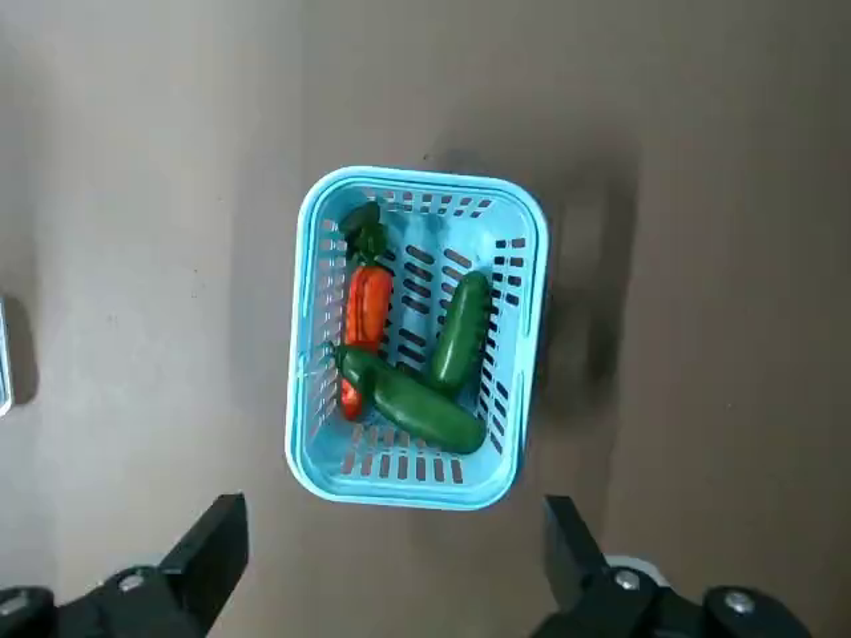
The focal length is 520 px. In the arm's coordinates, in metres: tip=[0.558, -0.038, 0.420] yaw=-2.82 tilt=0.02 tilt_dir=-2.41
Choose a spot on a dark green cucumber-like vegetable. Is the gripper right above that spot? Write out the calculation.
Dark green cucumber-like vegetable: pixel (415, 408)
Going straight down, the gripper lands at: (412, 331)
Error right in the image ≈ 0.003 m
Error up in the image ≈ -0.065 m
Image right, in the arm's axes = (cos(yaw), sin(yaw)) = (cos(-2.82), sin(-2.82)) = (-0.949, -0.316)
Image up, in the arm's axes = (-sin(yaw), cos(yaw)) = (0.316, -0.949)
Move = error right · image right + error up · image up = 0.003 · (-0.949, -0.316) + (-0.065) · (0.316, -0.949) = (-0.023, 0.061) m
Goal = tip + move = (0.558, -0.038) + (-0.023, 0.061) = (0.535, 0.023) m
Distance to move = √((-0.023)² + 0.061²) = 0.065 m
Lined up (within 0.02 m)? 0.065 ≥ 0.02, so no
